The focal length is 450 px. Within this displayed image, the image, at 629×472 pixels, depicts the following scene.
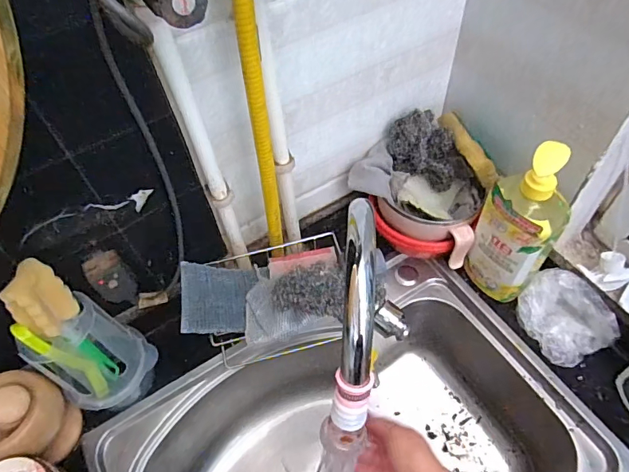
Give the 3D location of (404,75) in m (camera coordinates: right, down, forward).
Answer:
(0.126, -0.224, 0.629)

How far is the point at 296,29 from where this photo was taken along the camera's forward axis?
0.486 metres

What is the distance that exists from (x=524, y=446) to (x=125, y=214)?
0.679 m

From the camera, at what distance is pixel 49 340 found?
485 mm

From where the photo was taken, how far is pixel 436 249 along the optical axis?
2.220ft

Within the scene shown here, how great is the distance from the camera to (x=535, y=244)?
55.0cm

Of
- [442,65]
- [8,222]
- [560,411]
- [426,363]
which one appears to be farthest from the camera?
[426,363]

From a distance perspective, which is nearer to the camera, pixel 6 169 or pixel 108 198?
pixel 6 169

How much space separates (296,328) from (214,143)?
23.0 cm

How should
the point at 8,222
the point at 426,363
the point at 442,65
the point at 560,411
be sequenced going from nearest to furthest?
the point at 8,222 → the point at 560,411 → the point at 442,65 → the point at 426,363

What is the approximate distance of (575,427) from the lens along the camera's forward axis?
0.581 metres

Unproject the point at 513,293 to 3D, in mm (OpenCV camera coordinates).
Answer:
(287, 82, 650)

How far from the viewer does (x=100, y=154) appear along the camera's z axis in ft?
1.515

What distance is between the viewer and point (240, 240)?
627 mm

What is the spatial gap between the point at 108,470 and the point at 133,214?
338 millimetres

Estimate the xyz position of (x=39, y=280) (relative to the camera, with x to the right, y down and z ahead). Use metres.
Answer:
(-0.282, 0.045, 0.461)

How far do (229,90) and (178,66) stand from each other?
85 mm

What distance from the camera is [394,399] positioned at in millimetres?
799

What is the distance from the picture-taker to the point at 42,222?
0.478 metres

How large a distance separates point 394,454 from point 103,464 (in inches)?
15.21

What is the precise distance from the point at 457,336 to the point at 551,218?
1.036 ft

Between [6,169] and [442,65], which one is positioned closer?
[6,169]

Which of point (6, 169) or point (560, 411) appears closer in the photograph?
point (6, 169)
